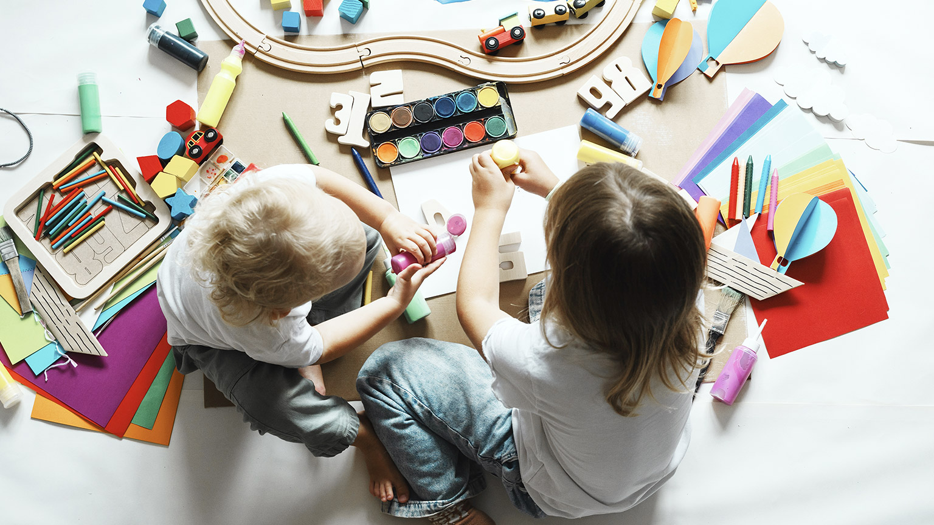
The paintbrush at x=719, y=325 has a depth from the camera of 0.876 m.
From where the picture was taken, the yellow glue bottle at x=221, y=87 is about 0.905 m away.
The camera depth at the pink glitter glue bottle at x=737, y=369 is 0.863 m.
The camera depth at the paper cloud cutout at x=815, y=92 is 0.916 m.
Looking at the watercolor paint palette at x=441, y=125 and the point at x=540, y=372, the camera sits closer to the point at x=540, y=372.
When the point at x=884, y=386 and the point at x=483, y=293 are compared by distance to the camera, the closer is the point at x=483, y=293.
The estimated depth of the point at x=463, y=387 from the camera is 0.806 m.
